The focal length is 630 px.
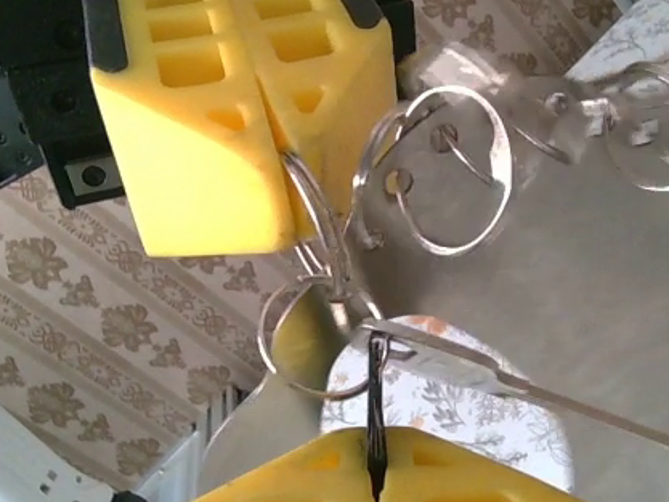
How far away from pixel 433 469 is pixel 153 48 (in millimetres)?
78

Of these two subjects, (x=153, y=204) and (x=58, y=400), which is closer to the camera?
(x=153, y=204)

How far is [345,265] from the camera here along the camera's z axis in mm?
98

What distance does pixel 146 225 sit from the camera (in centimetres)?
10.8

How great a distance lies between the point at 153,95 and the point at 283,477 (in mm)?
58

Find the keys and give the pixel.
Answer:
(504, 380)

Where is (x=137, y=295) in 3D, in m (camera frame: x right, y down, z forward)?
(-0.244, 0.055, 0.795)

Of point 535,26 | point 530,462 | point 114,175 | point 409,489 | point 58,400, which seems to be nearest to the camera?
point 409,489

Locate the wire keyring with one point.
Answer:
[316, 206]

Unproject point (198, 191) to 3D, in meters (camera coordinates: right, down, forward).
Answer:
(-0.021, -0.009, 0.097)

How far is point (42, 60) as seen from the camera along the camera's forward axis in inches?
5.59

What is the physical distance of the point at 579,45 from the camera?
774mm

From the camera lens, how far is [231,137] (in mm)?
89

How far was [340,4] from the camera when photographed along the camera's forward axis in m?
0.111

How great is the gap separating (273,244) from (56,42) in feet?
0.279

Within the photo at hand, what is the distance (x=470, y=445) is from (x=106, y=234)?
0.505 m

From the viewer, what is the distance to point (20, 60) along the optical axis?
0.141 meters

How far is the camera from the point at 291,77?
3.85 inches

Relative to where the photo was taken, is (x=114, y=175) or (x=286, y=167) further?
(x=114, y=175)
